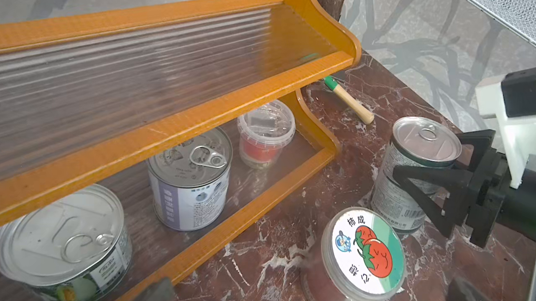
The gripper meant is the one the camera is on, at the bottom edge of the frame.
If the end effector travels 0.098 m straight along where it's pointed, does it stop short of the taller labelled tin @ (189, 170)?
yes
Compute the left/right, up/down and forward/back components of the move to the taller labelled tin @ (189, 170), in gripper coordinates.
The gripper should go 10.4 cm left, 5.0 cm down and 14.9 cm forward.
